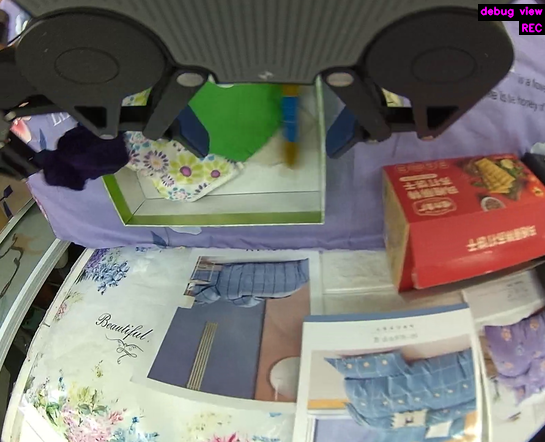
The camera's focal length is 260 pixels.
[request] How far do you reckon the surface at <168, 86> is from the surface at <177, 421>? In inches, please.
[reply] Between the surface at <168, 86> and the surface at <177, 421>, the distance is 12.0 inches.
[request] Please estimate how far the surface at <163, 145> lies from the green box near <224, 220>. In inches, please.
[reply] distance from the surface at <163, 145> to the green box near <224, 220> is roughly 4.6 inches
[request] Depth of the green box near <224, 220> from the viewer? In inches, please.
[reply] The distance from the camera to the green box near <224, 220> is 12.0 inches.
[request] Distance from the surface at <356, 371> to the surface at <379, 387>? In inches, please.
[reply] The surface at <379, 387> and the surface at <356, 371> are 1.2 inches apart.
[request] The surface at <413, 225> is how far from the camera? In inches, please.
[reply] The surface at <413, 225> lies at roughly 8.3 inches from the camera.
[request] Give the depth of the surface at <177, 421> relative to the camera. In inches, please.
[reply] The surface at <177, 421> lies at roughly 7.9 inches from the camera.
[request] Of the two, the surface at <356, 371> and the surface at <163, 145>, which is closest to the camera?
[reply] Depth-wise, of the surface at <356, 371> and the surface at <163, 145>, the nearer is the surface at <356, 371>.
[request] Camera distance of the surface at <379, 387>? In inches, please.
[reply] The camera is separated from the surface at <379, 387> by 7.7 inches.
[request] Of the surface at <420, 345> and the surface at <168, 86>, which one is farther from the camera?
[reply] Given the surface at <168, 86> and the surface at <420, 345>, the farther one from the lens is the surface at <420, 345>.
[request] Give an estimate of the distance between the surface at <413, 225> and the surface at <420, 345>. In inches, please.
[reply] Straight-line distance, the surface at <413, 225> to the surface at <420, 345>: 5.2 inches.
